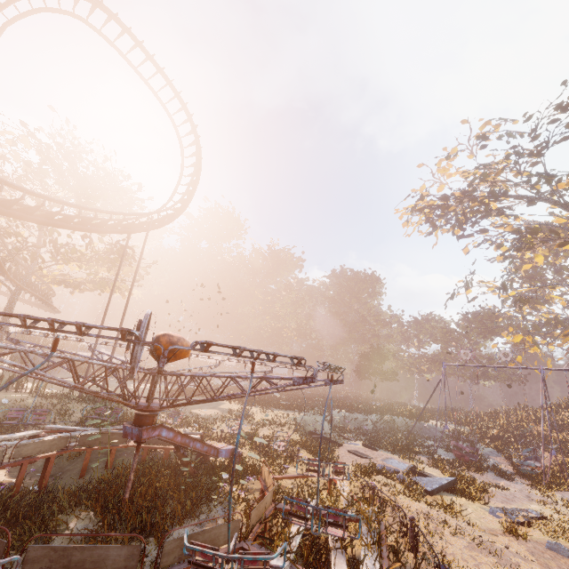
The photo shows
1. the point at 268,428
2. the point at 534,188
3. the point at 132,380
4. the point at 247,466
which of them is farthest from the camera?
the point at 132,380

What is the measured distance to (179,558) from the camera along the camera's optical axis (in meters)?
4.49

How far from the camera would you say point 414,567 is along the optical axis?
5.92 m

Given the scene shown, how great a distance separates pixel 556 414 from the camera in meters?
27.1

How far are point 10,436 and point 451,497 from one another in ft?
53.9

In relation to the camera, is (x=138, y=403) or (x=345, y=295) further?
(x=345, y=295)

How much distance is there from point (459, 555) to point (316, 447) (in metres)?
8.56

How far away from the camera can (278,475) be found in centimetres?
980

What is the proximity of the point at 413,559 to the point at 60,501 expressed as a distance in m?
9.12

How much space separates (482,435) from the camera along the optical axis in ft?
85.7

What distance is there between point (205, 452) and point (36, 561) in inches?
248

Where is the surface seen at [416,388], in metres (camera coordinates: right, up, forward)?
(29.76, -23.55, 64.12)

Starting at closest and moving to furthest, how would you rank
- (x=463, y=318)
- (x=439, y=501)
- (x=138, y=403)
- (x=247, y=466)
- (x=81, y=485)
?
(x=138, y=403)
(x=81, y=485)
(x=247, y=466)
(x=439, y=501)
(x=463, y=318)

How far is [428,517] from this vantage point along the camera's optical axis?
879cm

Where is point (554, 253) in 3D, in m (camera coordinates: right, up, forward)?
(43.39, 4.93, 45.75)

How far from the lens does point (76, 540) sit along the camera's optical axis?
5.71 metres

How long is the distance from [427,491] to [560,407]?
2599cm

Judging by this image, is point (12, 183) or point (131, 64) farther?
point (131, 64)

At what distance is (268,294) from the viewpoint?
69.1 metres

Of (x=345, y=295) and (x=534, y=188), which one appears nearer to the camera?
(x=534, y=188)

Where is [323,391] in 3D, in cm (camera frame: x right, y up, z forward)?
(665, -1842, 4891)

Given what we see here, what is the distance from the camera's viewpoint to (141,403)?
23.9ft

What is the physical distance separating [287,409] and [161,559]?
20.5 meters
